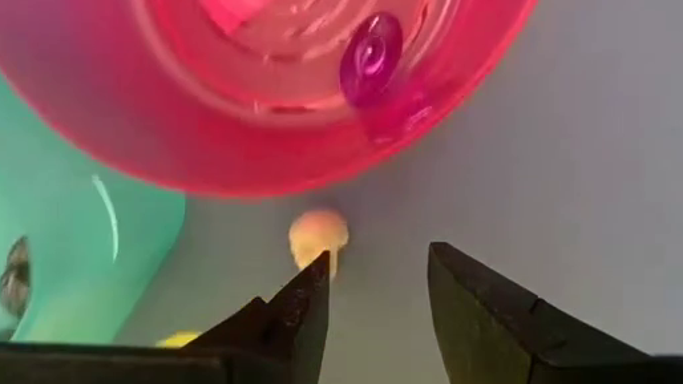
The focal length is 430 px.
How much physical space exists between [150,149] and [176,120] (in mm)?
18

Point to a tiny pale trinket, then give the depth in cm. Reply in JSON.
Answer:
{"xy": [319, 229], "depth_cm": 12.5}

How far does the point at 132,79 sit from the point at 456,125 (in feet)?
0.28

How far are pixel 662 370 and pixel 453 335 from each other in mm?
50

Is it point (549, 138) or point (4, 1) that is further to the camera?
point (549, 138)

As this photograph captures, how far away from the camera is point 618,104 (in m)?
0.11

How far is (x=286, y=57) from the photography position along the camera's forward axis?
12.0cm

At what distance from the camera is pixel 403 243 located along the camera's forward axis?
12.5 centimetres

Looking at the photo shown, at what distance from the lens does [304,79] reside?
0.394 feet

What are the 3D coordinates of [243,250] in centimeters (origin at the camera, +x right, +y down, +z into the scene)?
(-3.0, 1.8, 13.2)

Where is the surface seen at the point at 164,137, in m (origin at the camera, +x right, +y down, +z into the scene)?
(-0.041, -0.012, 0.097)

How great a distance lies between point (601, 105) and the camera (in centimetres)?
11.3

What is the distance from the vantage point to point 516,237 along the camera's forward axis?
121 mm

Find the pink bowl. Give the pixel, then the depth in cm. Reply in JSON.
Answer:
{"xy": [245, 67], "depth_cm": 12.1}

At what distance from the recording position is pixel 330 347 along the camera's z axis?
0.438 feet

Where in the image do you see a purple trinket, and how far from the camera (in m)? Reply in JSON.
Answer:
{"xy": [374, 55], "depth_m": 0.117}

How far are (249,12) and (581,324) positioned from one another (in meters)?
0.11

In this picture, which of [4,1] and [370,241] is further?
[370,241]

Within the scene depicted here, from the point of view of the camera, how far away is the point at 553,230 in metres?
0.12
